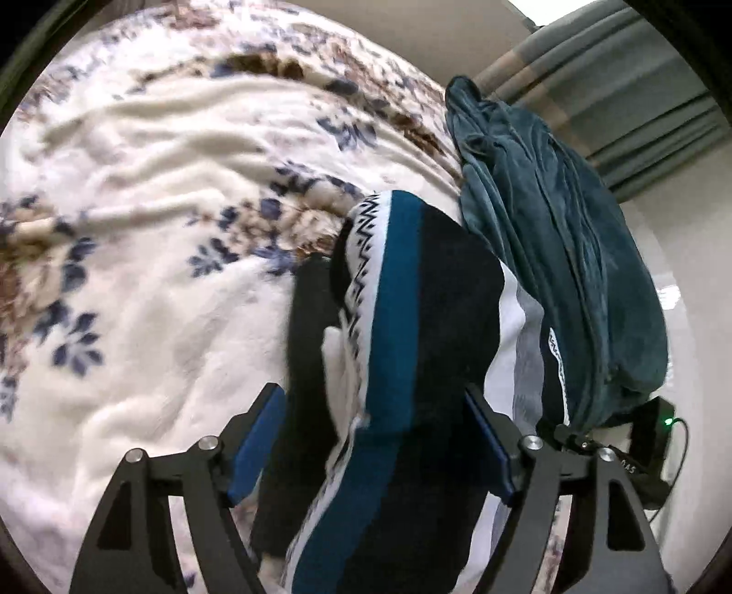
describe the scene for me A two-fingered black gripper is positioned over some bunched-up cloth on a cream surface with a floral pattern. A dark teal piece of fabric is heaped behind it, and a small black device with a green light and a cable is off to the right. More grey-green fabric with a tan stripe shows in the upper right corner.
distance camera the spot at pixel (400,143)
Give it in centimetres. About 34.4cm.
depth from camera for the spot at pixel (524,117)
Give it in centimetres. The spot at pixel (524,117) sits about 44.9cm away.
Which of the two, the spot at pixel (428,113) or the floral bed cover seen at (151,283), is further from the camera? The spot at pixel (428,113) lies farther out.
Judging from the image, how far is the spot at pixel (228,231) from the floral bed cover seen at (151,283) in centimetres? The distance is about 7.4cm.
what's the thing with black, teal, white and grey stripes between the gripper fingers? It's a bunched-up piece of striped fabric, possibly a garment.
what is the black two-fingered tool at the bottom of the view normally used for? It's a gripper, used for grasping and picking up objects.
